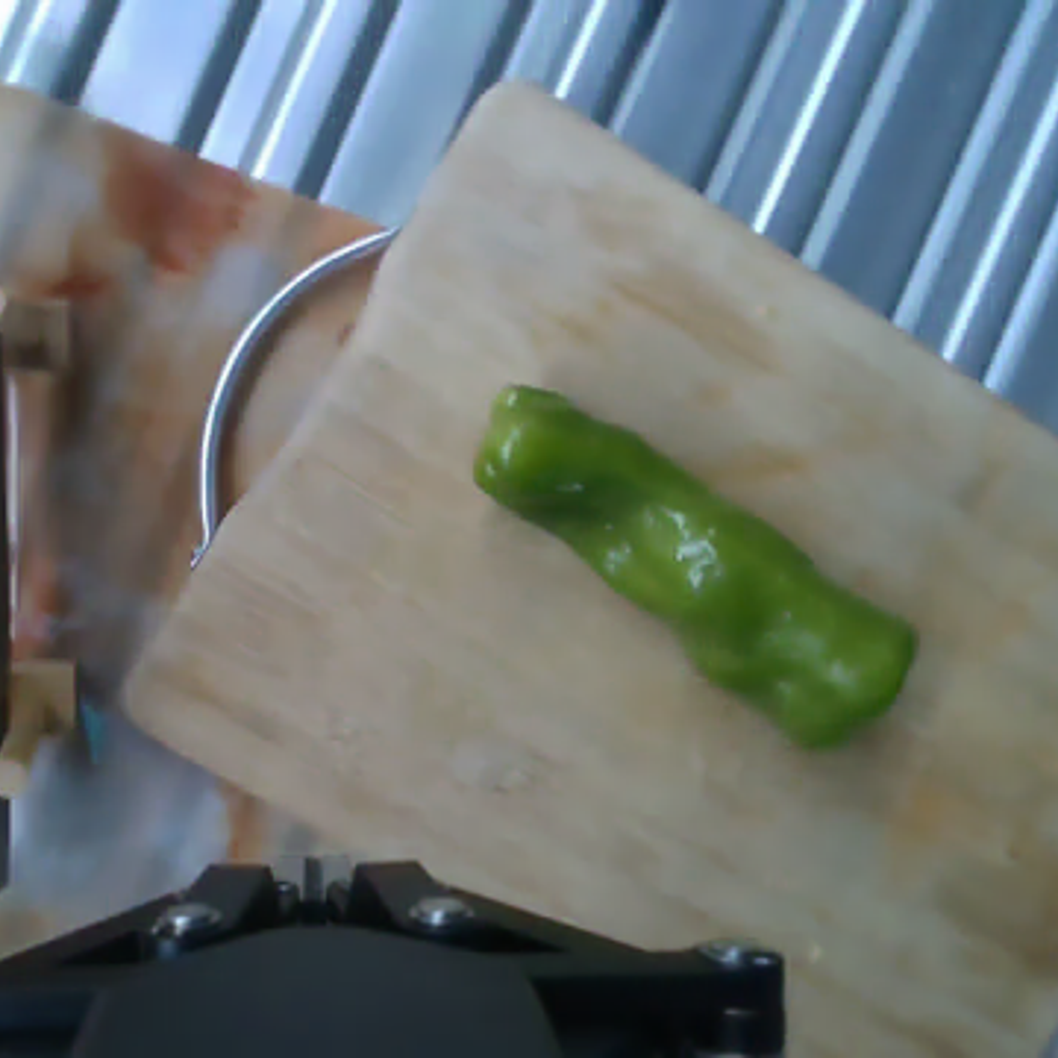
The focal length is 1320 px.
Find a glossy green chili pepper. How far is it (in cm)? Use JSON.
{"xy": [786, 636], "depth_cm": 38.9}
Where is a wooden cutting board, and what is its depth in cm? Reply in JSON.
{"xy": [401, 671], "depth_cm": 41.8}
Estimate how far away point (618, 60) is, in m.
0.43
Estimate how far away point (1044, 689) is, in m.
0.45
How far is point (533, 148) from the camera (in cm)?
41.2
